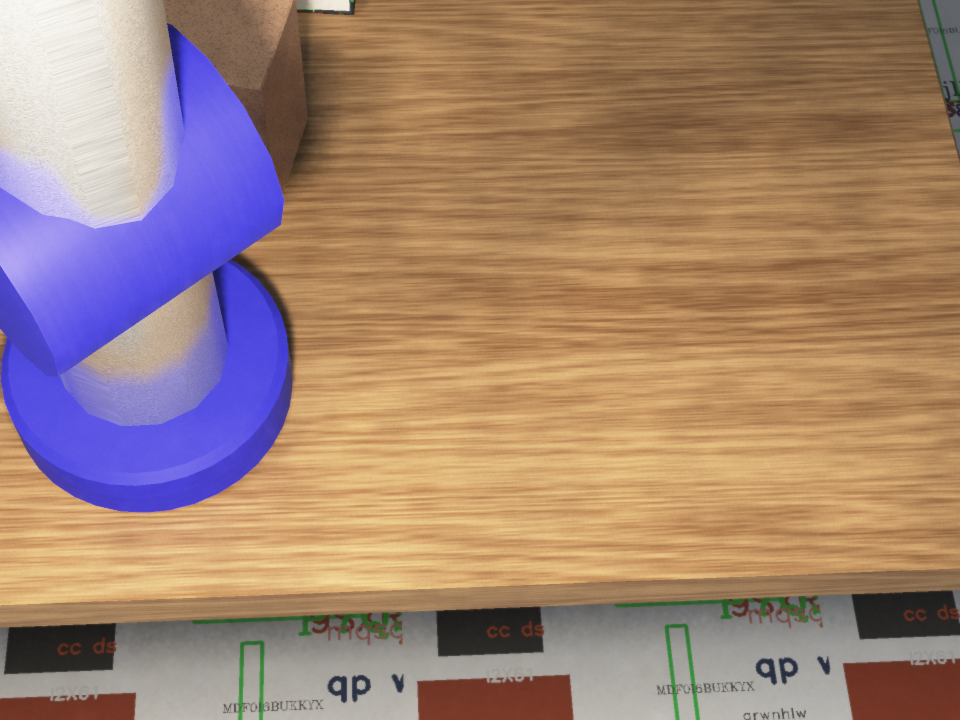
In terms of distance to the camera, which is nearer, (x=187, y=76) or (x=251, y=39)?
(x=187, y=76)

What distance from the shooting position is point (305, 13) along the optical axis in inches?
32.88

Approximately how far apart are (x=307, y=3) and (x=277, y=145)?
0.126 meters

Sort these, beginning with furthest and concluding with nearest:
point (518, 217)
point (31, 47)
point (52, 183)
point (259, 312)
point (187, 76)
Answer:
point (518, 217) > point (259, 312) > point (187, 76) > point (52, 183) > point (31, 47)

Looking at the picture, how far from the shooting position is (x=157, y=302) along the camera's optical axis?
578mm

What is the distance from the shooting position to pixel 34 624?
0.684 meters

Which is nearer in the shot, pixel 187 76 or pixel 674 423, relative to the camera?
pixel 187 76

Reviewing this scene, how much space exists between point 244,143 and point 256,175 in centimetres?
1.3

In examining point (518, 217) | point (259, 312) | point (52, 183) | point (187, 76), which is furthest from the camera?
point (518, 217)

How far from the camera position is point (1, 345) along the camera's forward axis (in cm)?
72.5

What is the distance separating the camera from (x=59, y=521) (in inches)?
26.80

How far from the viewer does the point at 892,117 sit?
0.811 m

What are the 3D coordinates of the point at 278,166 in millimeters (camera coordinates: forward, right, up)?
(752, -98, 94)

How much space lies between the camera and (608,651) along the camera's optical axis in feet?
4.298

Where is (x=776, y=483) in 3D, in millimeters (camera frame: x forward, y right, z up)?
(701, 134, -56)

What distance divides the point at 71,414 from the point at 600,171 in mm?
291

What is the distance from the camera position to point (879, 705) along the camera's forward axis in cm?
129.3

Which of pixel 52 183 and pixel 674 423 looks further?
pixel 674 423

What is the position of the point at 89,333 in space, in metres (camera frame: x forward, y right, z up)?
(0.555, -0.140, 0.009)

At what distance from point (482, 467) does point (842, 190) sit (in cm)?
24.2

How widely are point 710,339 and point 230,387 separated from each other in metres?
0.228

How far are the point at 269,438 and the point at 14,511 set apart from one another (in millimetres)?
116

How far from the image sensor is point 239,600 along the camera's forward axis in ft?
2.206
